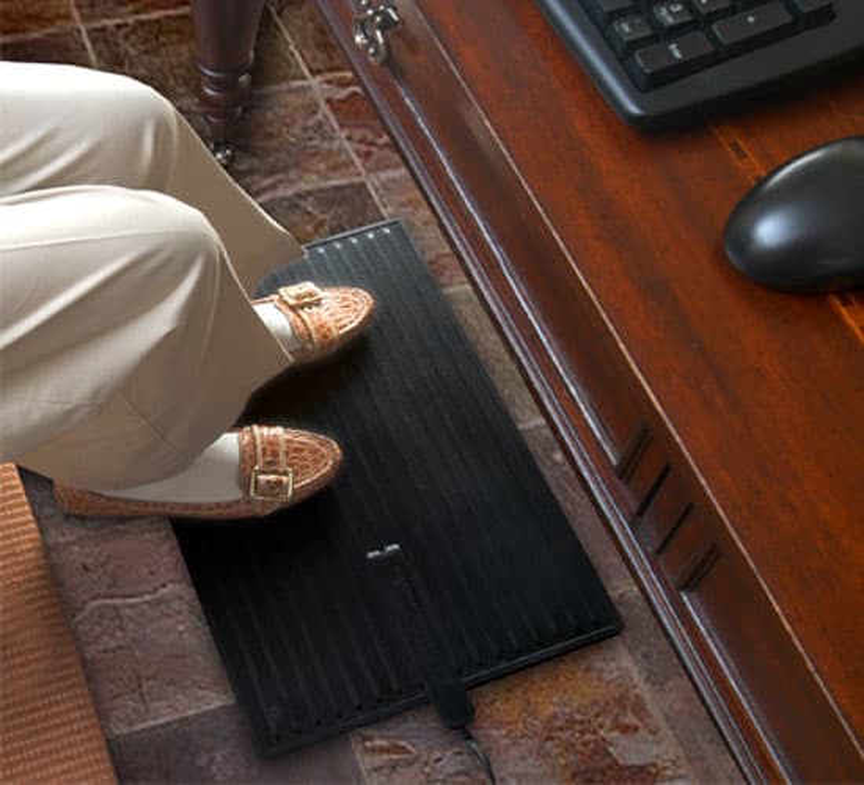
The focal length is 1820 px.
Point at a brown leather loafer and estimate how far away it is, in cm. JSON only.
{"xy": [261, 479], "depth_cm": 179.8}
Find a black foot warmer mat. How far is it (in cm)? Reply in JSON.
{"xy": [391, 528], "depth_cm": 186.9}
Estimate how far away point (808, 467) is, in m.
1.155
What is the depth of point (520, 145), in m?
1.233
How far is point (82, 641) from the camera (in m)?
1.792
